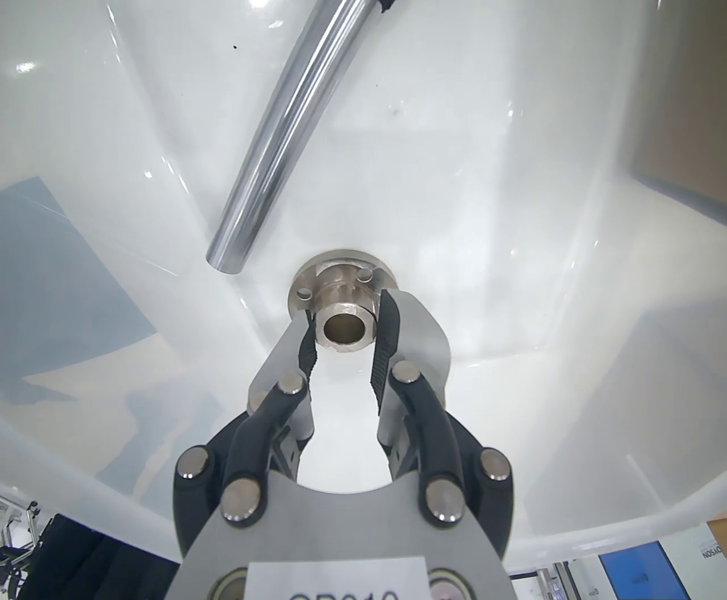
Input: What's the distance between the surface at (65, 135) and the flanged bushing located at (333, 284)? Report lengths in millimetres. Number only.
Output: 124
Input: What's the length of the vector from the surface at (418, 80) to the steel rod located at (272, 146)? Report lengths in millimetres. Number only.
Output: 60
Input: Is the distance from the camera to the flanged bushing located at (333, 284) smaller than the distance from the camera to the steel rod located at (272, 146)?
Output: no
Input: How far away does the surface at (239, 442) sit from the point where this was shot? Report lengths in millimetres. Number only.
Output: 68
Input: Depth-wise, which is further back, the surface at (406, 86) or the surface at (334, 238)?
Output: surface at (334, 238)
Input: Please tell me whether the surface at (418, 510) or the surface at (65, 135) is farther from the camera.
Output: surface at (65, 135)
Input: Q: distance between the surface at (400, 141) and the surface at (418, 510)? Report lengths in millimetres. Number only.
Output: 118
